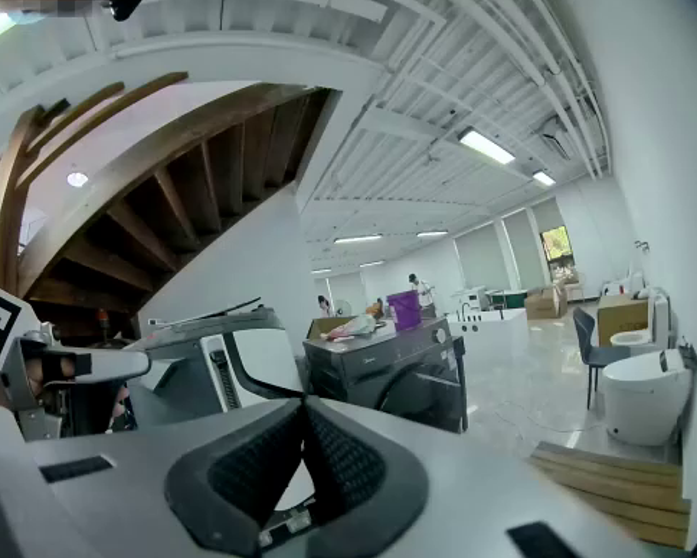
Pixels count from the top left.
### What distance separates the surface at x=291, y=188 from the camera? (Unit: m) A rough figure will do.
Around 2.34 m

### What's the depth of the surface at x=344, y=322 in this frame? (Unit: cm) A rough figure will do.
Around 182 cm

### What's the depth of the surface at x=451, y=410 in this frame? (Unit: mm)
Around 897 mm

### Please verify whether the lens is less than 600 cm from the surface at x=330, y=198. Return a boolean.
True

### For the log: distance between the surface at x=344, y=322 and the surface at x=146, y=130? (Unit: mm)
Around 1815 mm

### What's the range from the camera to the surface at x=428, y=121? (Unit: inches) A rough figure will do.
Around 80 in

